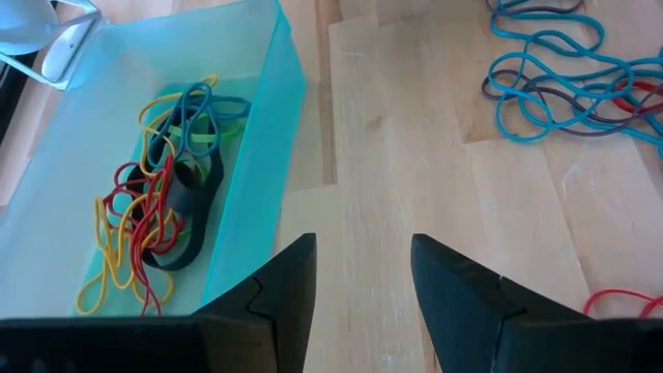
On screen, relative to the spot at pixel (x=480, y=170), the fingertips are lower.
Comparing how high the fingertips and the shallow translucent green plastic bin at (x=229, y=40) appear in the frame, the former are lower.
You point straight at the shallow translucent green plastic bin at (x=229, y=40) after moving 95 mm to the left and 76 mm up.
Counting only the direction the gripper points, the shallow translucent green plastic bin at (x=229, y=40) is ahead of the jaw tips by 196 mm.
